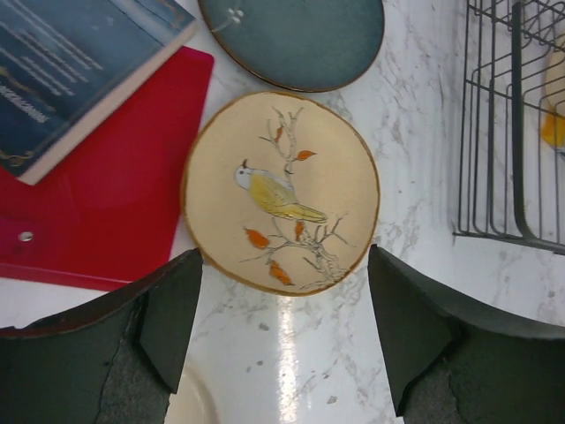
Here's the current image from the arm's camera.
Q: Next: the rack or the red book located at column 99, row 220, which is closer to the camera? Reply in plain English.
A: For the rack versus the red book located at column 99, row 220, closer to the camera is the red book.
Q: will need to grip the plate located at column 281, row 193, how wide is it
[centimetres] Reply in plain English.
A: The width across the plate located at column 281, row 193 works out to 19.5 centimetres.
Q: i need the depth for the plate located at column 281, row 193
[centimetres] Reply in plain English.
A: The camera is separated from the plate located at column 281, row 193 by 34.7 centimetres.
